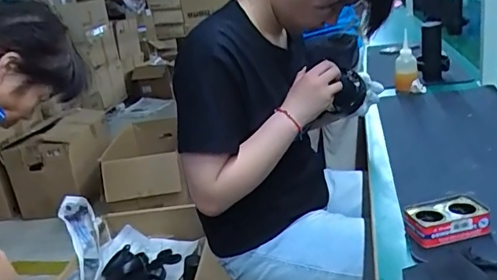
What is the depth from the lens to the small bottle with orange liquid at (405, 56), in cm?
130.2
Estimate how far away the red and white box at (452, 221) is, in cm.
63.0
